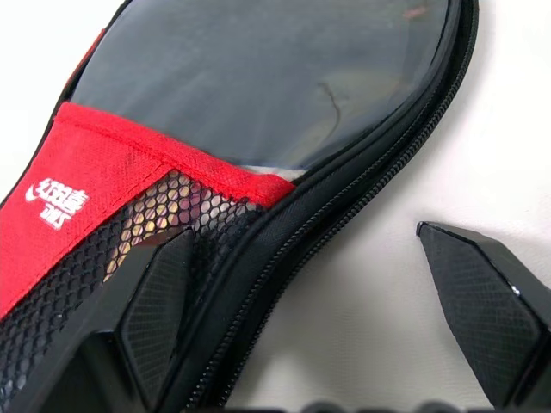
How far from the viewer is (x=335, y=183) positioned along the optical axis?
0.306 feet

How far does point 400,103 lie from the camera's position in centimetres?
10.0

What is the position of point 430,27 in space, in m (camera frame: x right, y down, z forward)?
(0.052, -0.059, 0.111)

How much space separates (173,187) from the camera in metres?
0.108

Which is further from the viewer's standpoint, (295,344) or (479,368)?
(295,344)

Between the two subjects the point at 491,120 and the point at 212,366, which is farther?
the point at 491,120

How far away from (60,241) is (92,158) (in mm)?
32

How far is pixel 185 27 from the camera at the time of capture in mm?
142

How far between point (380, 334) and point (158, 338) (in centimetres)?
6.0

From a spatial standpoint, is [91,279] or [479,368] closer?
[479,368]

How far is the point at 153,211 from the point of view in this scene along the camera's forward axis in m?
0.107

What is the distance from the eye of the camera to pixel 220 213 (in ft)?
0.325

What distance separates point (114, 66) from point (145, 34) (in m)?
0.020

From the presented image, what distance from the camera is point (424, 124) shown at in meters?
0.103

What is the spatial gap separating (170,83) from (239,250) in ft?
0.260

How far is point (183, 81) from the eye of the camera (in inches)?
5.16

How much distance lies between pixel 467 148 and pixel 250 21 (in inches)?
3.69

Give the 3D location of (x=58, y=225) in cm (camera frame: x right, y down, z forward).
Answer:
(-7.3, 0.7, 11.5)

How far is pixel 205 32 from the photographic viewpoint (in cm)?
13.8

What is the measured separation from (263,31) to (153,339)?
114 millimetres

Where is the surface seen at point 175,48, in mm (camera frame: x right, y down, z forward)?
(-40, -65, 140)
